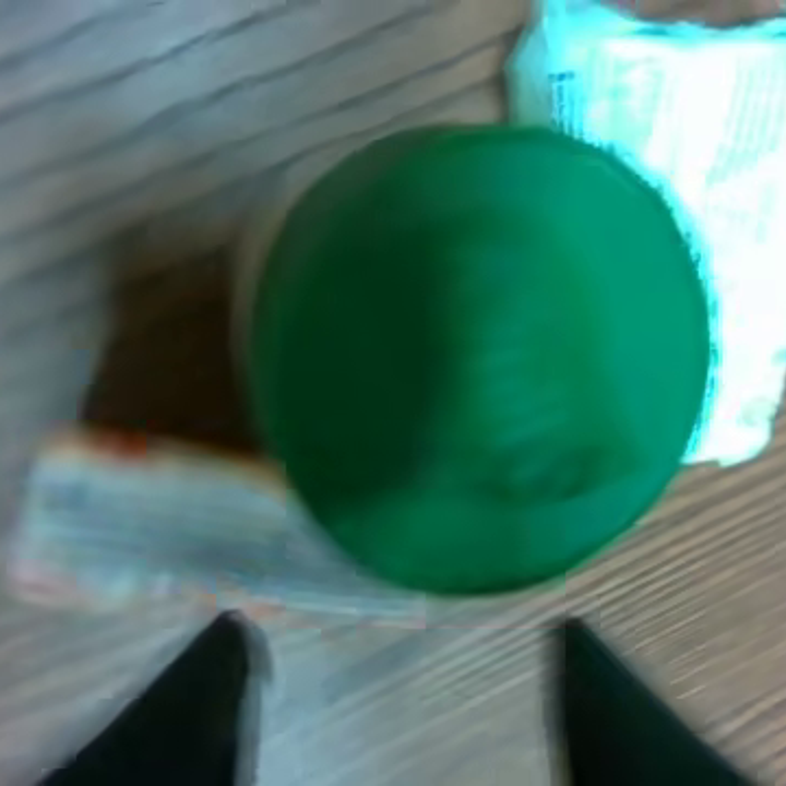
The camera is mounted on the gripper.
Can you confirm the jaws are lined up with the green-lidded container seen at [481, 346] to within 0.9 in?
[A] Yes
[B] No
B
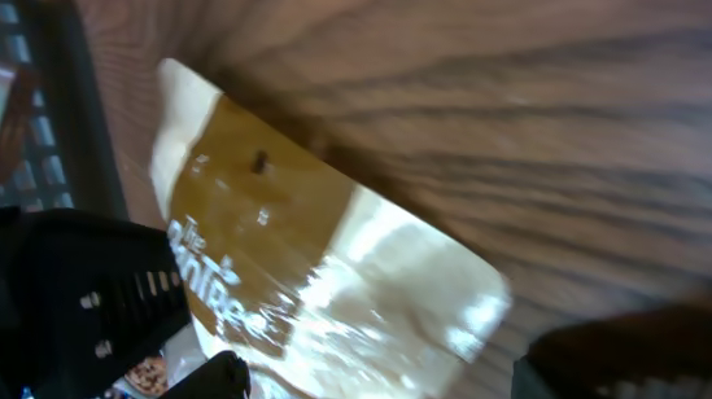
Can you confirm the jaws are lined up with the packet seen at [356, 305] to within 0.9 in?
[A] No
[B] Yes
B
